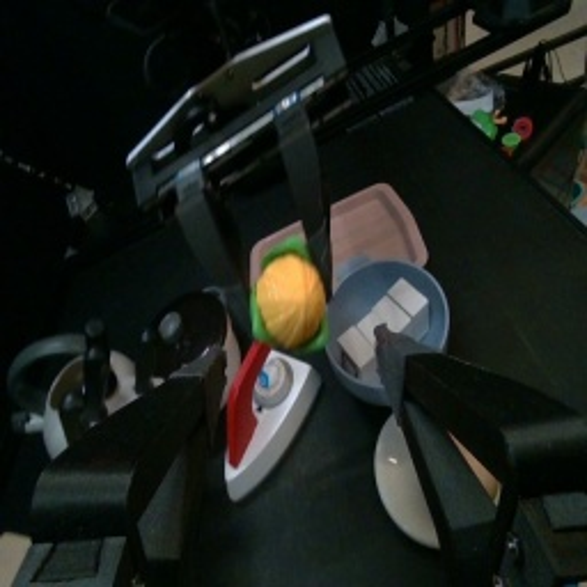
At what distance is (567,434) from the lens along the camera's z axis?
2.89 inches

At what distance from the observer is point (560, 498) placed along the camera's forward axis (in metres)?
0.07

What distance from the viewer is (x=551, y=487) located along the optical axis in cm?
7.1

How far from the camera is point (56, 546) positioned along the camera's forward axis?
0.07m

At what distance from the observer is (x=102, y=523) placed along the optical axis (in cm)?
6.9

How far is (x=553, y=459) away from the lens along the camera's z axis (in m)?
0.07

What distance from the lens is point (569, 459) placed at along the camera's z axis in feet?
0.24

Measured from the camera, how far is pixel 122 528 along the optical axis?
0.225 ft
